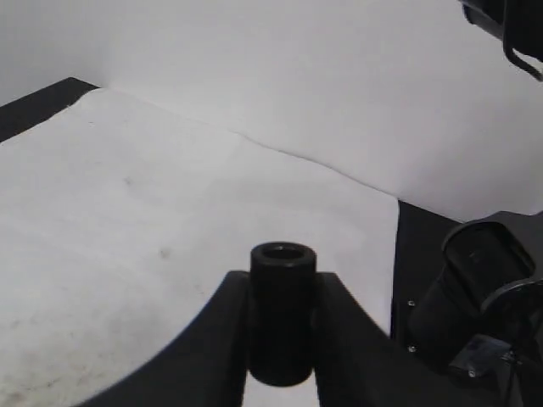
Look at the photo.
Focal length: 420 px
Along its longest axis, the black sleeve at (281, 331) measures 3.5 centimeters.
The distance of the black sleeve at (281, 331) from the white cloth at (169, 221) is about 47.1 centimeters.
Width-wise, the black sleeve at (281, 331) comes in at 1.5 centimeters.
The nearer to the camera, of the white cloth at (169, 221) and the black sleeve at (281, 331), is the black sleeve.
